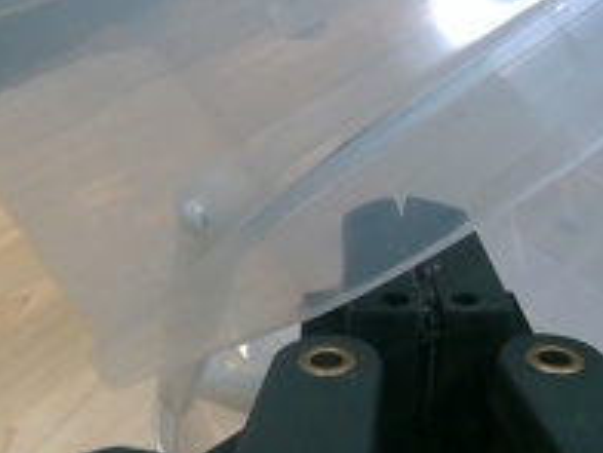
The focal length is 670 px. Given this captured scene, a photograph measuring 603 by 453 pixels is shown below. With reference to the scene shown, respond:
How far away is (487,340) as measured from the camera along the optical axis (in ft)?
0.280

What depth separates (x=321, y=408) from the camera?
0.069 m

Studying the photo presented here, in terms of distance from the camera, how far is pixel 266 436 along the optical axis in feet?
0.213

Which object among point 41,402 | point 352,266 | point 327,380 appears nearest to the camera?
point 327,380

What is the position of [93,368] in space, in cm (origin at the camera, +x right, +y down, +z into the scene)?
(-10.1, 7.0, 33.3)

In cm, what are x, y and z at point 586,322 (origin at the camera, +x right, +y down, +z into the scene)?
(15.6, 5.2, 35.3)

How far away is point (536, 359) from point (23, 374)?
12.07 inches

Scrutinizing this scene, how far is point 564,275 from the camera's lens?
375 mm

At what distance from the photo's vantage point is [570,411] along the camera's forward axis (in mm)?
66

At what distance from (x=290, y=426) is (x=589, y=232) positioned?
0.376 m

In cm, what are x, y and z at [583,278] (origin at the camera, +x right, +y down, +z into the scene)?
(16.3, 3.0, 37.4)

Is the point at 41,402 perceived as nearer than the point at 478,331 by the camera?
No

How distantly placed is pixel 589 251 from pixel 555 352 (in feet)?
1.119

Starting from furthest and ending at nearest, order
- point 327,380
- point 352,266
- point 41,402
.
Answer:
point 41,402 → point 352,266 → point 327,380

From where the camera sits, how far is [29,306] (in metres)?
0.358

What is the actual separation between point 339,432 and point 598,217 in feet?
1.267

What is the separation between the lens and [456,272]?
9.6 cm

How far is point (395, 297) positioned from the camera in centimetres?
9.4

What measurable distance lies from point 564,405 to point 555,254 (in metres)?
0.341

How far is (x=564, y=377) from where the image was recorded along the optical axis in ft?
0.236

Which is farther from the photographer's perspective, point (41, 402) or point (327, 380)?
point (41, 402)
